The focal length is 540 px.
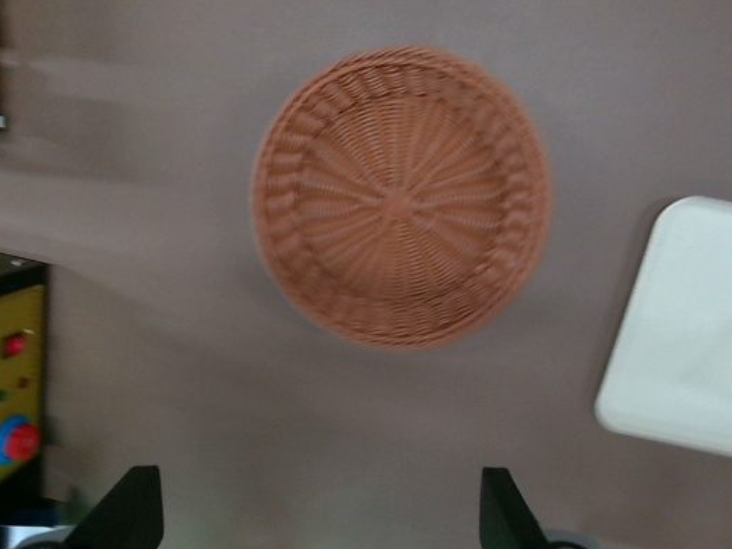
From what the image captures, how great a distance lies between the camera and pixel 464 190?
0.568m

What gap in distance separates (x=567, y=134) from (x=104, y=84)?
0.496 metres

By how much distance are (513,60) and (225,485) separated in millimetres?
599

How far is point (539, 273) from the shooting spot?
58.7cm

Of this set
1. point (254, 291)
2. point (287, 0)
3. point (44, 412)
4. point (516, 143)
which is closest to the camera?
point (516, 143)

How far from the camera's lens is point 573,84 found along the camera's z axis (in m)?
0.547

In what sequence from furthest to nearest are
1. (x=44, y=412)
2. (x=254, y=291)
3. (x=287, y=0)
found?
(x=44, y=412), (x=254, y=291), (x=287, y=0)

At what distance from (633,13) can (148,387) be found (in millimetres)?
670

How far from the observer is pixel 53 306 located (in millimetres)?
656

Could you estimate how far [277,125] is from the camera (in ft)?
1.744

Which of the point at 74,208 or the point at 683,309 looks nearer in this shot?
the point at 683,309

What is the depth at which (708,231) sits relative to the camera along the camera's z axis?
0.559m

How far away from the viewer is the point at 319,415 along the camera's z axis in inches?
25.54

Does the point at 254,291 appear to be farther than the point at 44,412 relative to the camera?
No

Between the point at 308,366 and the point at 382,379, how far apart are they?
8.9 cm

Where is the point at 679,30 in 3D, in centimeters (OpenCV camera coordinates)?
(30.0, -23.4, 52.8)

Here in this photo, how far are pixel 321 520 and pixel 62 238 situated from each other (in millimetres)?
469

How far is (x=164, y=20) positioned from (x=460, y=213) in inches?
14.57

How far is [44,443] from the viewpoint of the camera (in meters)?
0.698

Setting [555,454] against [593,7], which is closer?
[593,7]

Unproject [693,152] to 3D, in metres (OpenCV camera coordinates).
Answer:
(0.329, -0.122, 0.548)

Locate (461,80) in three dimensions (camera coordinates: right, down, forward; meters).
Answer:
(0.088, -0.179, 0.509)

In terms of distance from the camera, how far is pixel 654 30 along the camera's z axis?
1.741 ft
